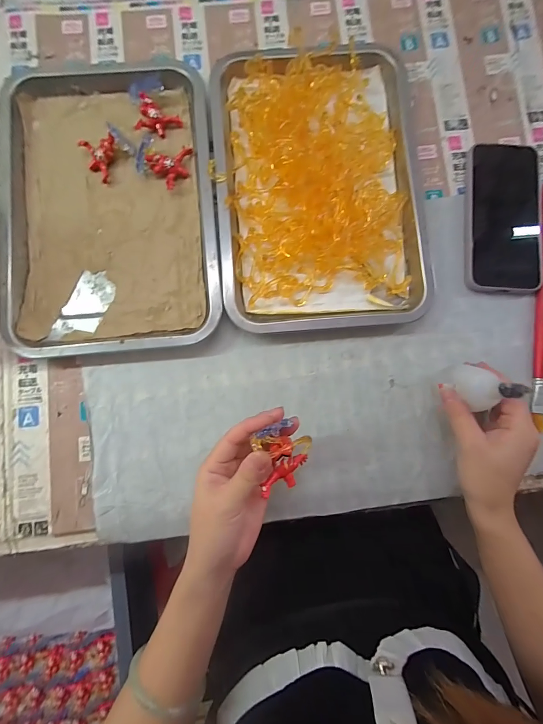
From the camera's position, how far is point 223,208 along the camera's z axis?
0.331 m

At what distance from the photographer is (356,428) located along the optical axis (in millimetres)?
330

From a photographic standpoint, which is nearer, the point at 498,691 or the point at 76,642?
the point at 498,691

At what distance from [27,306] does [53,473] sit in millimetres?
167

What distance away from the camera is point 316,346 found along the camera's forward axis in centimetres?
33.8

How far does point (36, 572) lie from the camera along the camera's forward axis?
522 millimetres

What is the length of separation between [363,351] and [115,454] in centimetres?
26.8

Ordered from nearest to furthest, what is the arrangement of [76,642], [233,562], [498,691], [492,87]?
1. [233,562]
2. [498,691]
3. [492,87]
4. [76,642]

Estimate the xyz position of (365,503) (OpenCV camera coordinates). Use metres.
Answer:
(0.092, 0.139, 0.321)

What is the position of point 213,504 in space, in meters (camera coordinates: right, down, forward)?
(-0.043, 0.106, 0.241)

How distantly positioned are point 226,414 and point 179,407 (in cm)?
4.8

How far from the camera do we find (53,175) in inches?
13.86

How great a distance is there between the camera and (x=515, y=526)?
0.911 ft

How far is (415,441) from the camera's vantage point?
330mm

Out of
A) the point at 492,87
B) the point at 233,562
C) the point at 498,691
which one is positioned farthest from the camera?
the point at 492,87

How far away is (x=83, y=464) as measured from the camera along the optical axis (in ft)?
1.042

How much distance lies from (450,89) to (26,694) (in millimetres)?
1060

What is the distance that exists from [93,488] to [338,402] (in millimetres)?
254

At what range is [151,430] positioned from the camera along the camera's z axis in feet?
1.060

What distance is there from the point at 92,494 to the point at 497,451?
1.203 ft

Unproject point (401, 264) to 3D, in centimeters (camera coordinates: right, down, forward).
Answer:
(13.8, -10.4, 34.6)

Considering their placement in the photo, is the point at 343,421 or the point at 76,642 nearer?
the point at 343,421

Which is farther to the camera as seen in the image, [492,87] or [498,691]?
[492,87]
